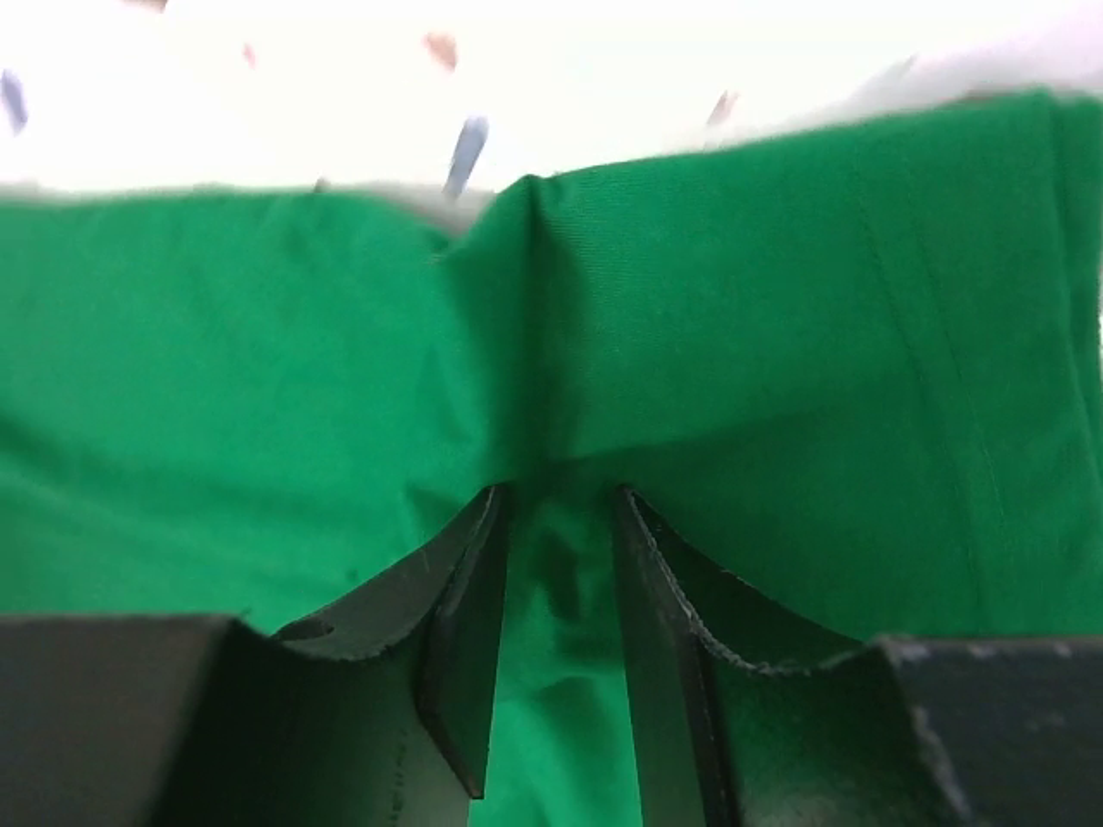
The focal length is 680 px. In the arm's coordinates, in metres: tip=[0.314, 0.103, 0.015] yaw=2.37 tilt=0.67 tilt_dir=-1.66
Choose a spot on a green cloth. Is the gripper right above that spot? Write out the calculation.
Green cloth: pixel (821, 336)
Spot straight below the gripper: (558, 505)
Offset right in the image: about 0.049 m
Offset up in the image: about 0.044 m
Image right, in the arm's axes = (cos(yaw), sin(yaw)) = (cos(2.37), sin(2.37)) = (-0.717, 0.697)
Image up, in the arm's axes = (-sin(yaw), cos(yaw)) = (-0.697, -0.717)
Move = offset right * image right + offset up * image up = 0.049 * (-0.717, 0.697) + 0.044 * (-0.697, -0.717) = (-0.066, 0.003) m
New position = tip + move = (0.314, 0.103) + (-0.066, 0.003) = (0.248, 0.106) m
Length of the move = sqrt((-0.066)^2 + 0.003^2) = 0.066 m
Lined up (within 0.02 m)? 0.066 >= 0.02, so no
